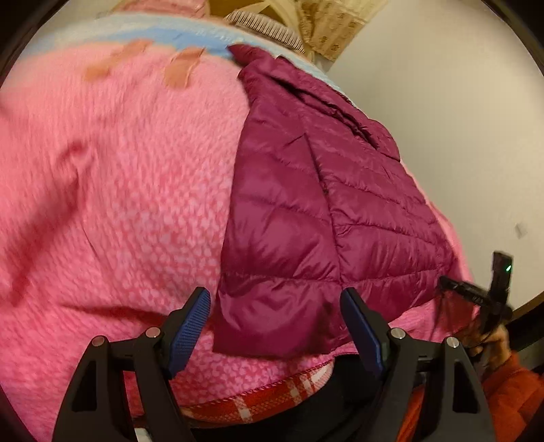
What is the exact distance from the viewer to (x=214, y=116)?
161mm

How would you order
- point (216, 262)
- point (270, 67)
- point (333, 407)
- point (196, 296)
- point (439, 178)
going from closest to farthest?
point (196, 296) → point (216, 262) → point (333, 407) → point (270, 67) → point (439, 178)

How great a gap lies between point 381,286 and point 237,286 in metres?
0.137

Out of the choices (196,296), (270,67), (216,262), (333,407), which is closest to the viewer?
(196,296)

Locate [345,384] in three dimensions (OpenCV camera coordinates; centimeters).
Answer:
(7.8, 16.6, 17.4)

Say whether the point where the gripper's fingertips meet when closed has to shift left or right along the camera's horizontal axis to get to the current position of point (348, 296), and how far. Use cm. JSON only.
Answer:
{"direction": "right", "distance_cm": 3.8}

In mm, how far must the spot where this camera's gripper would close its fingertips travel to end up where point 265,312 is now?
19

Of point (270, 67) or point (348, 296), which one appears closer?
point (348, 296)

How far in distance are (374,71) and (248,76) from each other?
7.653 ft

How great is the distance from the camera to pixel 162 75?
0.147 metres

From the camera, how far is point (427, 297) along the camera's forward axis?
0.257 meters

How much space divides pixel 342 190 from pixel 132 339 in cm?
19.1

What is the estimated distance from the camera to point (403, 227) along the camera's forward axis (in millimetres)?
217

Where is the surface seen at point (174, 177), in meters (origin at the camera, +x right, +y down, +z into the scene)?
(-0.062, -0.034, 0.116)

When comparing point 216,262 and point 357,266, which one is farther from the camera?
point 357,266

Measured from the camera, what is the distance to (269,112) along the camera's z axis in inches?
7.61

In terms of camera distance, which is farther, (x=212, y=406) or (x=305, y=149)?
(x=305, y=149)

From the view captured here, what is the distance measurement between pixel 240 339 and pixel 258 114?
0.192 metres

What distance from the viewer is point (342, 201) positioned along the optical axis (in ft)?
0.578

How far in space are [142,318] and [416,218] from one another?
14.12 inches

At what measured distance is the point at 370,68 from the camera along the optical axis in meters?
1.534

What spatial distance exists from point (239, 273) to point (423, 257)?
263mm

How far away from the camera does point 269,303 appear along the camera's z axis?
0.386ft

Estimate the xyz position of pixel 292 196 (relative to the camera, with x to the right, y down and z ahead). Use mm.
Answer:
(13, -26, 148)

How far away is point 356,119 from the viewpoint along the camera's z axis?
0.324 meters

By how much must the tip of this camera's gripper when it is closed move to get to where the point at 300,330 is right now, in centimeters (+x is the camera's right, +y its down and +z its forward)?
(1.7, 2.6, -1.0)

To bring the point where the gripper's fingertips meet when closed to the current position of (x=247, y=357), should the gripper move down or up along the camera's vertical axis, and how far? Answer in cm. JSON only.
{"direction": "down", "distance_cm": 5.1}
